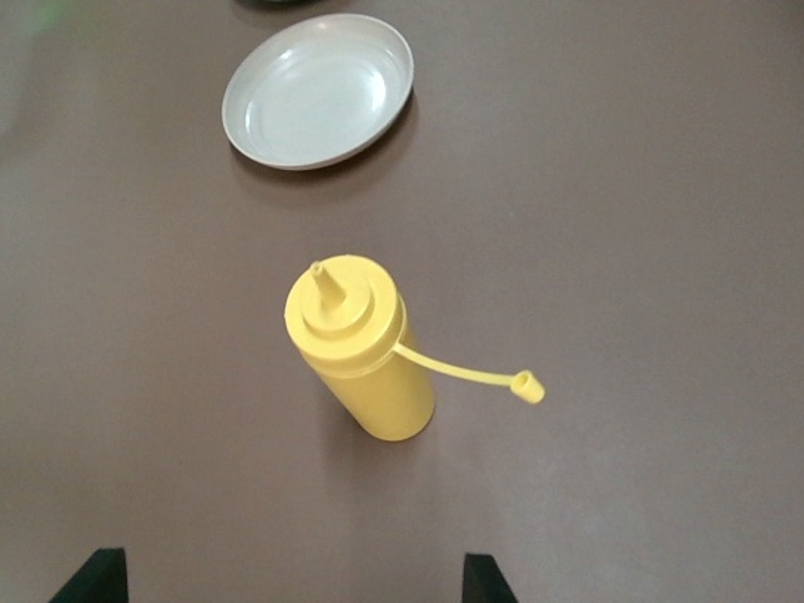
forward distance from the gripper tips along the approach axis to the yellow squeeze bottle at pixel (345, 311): 130 mm
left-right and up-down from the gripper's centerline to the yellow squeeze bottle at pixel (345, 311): Right: 16 mm, up: 68 mm
